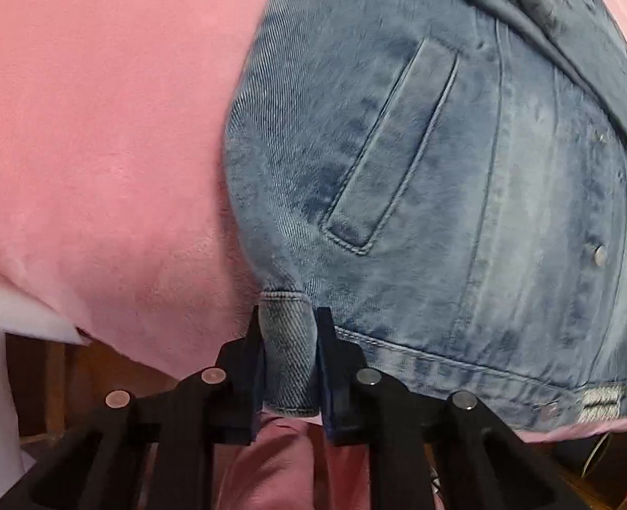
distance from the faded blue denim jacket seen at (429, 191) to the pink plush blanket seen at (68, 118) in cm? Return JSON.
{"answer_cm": 20.2}
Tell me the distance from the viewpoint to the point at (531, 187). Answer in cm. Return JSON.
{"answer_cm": 17.8}
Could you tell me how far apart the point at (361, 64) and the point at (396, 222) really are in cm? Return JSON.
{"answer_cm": 9.1}
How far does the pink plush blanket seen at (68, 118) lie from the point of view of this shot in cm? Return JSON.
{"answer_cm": 12.1}
